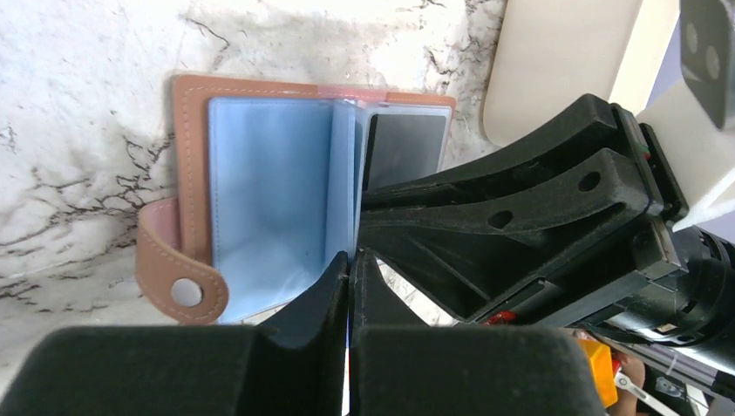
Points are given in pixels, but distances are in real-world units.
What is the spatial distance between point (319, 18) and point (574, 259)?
136mm

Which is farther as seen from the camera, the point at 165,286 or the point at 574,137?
the point at 574,137

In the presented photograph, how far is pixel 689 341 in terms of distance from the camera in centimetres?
15.6

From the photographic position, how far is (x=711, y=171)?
0.115m

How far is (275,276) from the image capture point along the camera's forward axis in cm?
17.3

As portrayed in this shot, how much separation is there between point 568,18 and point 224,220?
0.217m

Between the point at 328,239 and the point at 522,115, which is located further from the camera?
the point at 522,115

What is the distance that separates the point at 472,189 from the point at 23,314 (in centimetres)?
16.6

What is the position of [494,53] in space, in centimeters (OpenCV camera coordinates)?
(8.7, -10.5, 25.7)

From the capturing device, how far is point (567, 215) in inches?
4.85

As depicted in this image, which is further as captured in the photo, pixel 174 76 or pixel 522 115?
pixel 522 115

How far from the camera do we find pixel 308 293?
0.098 meters

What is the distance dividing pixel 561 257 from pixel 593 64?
0.135 meters

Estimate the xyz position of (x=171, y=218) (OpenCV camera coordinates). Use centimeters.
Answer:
(-7.1, 0.4, 13.6)

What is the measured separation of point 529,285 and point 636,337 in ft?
0.209

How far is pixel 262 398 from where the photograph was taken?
0.123ft

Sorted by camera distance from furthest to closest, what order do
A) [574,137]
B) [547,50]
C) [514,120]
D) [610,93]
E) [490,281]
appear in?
1. [514,120]
2. [547,50]
3. [610,93]
4. [490,281]
5. [574,137]

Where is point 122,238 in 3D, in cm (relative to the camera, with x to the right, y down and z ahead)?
(-8.4, 1.1, 13.0)

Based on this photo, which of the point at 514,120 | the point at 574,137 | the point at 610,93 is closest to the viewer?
the point at 574,137

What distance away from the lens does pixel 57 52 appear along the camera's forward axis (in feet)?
0.338

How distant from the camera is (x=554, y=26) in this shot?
0.222 m

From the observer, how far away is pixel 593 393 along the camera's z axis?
30mm

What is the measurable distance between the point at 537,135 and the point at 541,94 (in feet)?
0.307
